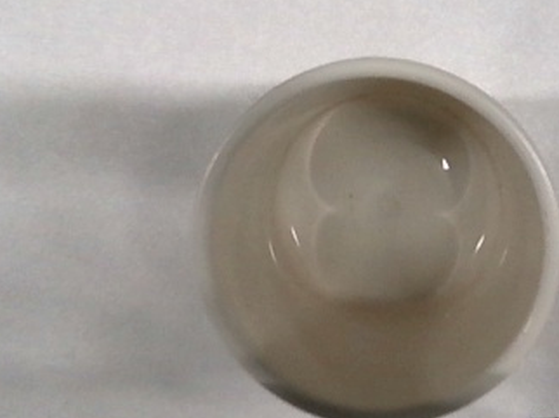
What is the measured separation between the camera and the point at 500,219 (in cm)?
23.7

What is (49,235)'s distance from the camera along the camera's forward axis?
278mm

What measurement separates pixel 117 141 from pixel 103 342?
0.079 m

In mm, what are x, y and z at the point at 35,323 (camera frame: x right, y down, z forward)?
(-95, 45, 282)

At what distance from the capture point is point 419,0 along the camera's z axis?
23.9 centimetres

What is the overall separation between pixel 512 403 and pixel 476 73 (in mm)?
124

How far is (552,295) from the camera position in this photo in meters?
0.229

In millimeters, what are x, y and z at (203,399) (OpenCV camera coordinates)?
(-28, 74, 269)

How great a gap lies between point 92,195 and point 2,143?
0.041 m

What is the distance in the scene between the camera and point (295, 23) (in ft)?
0.821

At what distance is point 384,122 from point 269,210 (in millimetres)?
53

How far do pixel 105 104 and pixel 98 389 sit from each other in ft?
0.365

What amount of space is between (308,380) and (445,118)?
0.348 ft

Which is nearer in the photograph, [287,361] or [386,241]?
[287,361]

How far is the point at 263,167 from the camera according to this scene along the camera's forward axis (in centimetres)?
23.7

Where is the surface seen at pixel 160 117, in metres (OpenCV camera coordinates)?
(-0.045, -0.035, 0.265)

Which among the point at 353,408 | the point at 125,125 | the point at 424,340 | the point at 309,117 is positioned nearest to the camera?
the point at 353,408

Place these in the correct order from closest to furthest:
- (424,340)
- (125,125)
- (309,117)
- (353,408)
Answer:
(353,408)
(424,340)
(309,117)
(125,125)

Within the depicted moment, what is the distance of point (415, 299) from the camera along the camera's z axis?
0.246 meters

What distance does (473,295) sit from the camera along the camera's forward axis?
236 millimetres

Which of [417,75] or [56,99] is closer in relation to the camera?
[417,75]

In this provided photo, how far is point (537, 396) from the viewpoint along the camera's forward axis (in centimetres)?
24.1

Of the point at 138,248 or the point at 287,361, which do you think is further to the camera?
the point at 138,248
